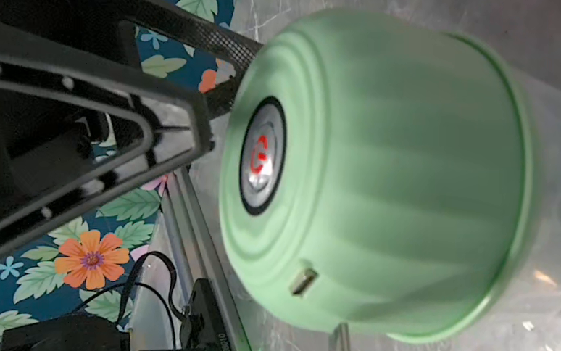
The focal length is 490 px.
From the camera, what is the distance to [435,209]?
0.340ft

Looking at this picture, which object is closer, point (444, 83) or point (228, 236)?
point (444, 83)

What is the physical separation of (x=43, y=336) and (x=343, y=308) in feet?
1.040

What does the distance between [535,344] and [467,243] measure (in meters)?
0.090

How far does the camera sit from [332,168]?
0.342 ft

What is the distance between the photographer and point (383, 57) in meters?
0.110

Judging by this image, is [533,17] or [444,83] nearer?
[444,83]

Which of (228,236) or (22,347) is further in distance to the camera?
(22,347)

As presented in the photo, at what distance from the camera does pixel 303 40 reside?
119mm

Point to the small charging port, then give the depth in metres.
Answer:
(303, 279), 0.107 metres

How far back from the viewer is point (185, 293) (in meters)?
0.525

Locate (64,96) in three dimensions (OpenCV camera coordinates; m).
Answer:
(-0.054, -0.019, 0.132)

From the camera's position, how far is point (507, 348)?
0.581 feet

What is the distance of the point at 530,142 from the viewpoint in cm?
11.2

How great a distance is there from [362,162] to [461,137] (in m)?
0.024

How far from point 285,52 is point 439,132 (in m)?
0.044

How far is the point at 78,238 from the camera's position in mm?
684

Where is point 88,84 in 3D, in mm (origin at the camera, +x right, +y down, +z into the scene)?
(-48, -22, 133)
